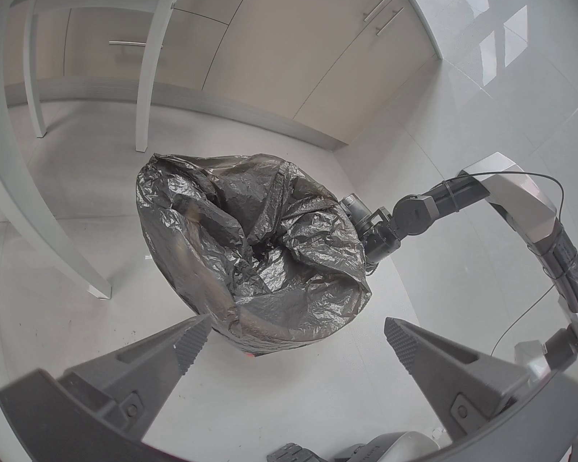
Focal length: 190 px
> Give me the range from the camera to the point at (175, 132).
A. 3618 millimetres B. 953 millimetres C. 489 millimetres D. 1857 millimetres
C.
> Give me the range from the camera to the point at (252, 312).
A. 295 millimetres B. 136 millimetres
B.
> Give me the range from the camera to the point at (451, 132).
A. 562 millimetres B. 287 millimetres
A.
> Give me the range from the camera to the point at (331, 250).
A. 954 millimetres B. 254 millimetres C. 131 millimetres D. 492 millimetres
B.
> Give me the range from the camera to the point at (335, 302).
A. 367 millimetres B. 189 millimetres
B.
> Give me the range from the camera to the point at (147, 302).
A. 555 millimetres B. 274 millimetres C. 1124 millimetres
B.
